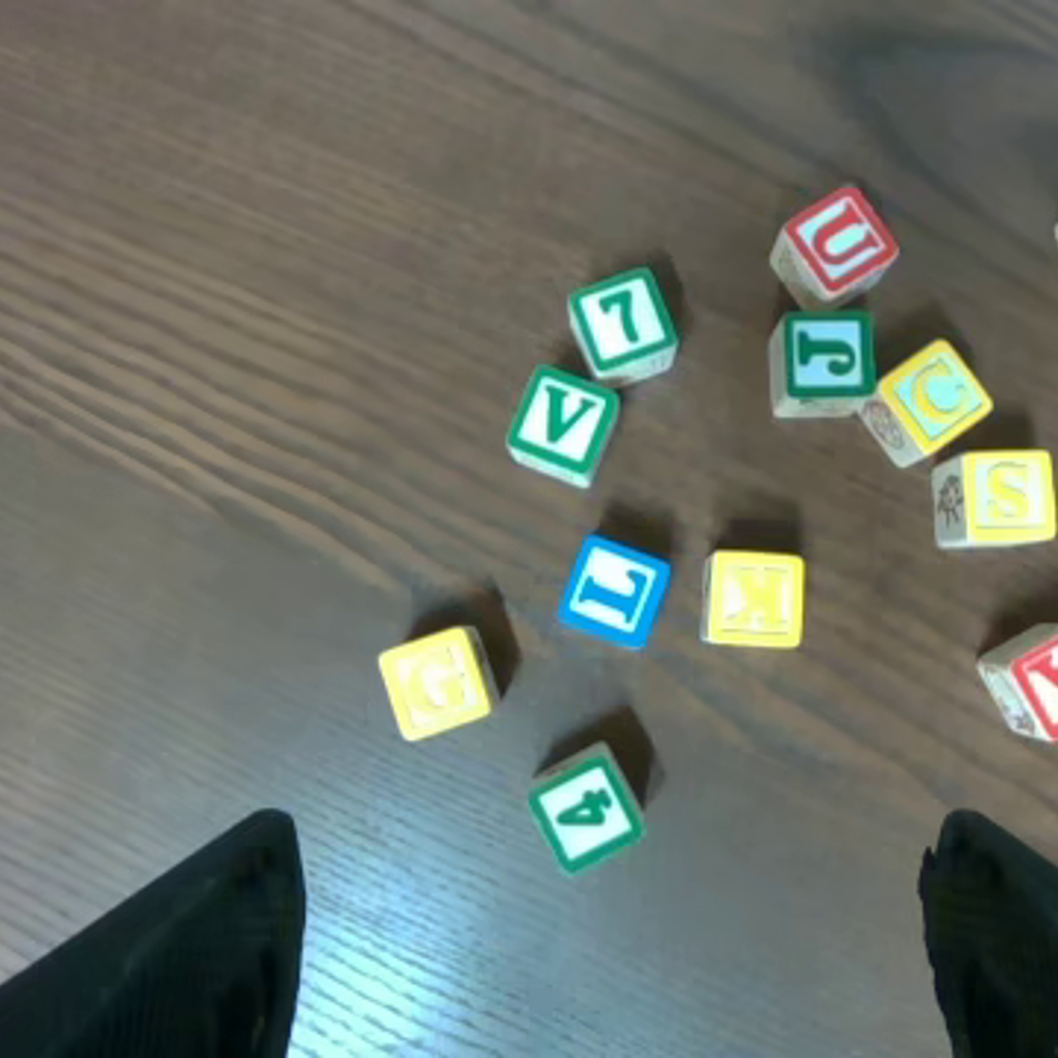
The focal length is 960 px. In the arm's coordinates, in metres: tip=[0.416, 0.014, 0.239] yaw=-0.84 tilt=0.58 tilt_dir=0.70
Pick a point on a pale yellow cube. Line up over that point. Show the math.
Pale yellow cube: at (994, 486)
Spot straight below the gripper: (587, 710)
Offset right in the picture ≈ 0.134 m
Offset up in the picture ≈ 0.076 m
Picture right, in the arm's axes = (cos(yaw), sin(yaw)) = (cos(-0.84), sin(-0.84)) = (0.667, -0.745)
Picture up, in the arm's axes = (-sin(yaw), cos(yaw)) = (0.745, 0.667)
Move = offset right × picture right + offset up × picture up = 0.134 × (0.667, -0.745) + 0.076 × (0.745, 0.667) = (0.146, -0.049) m
Goal = tip + move = (0.416, 0.014) + (0.146, -0.049) = (0.562, -0.035) m
Distance to move = √(0.146² + (-0.049)²) = 0.154 m
Already lined up (within 0.02 m)? 0.154 ≥ 0.02, so no
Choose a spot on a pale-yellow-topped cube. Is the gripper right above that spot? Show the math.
Pale-yellow-topped cube: at (753, 577)
Spot straight below the gripper: (587, 710)
Offset right in the picture ≈ 0.054 m
Offset up in the picture ≈ 0.045 m
Picture right, in the arm's axes = (cos(yaw), sin(yaw)) = (cos(-0.84), sin(-0.84)) = (0.667, -0.745)
Picture up, in the arm's axes = (-sin(yaw), cos(yaw)) = (0.745, 0.667)
Move = offset right × picture right + offset up × picture up = 0.054 × (0.667, -0.745) + 0.045 × (0.745, 0.667) = (0.070, -0.010) m
Goal = tip + move = (0.416, 0.014) + (0.070, -0.010) = (0.486, 0.004) m
Distance to move = √(0.070² + (-0.010)²) = 0.071 m
Lined up (within 0.02 m)? 0.071 ≥ 0.02, so no
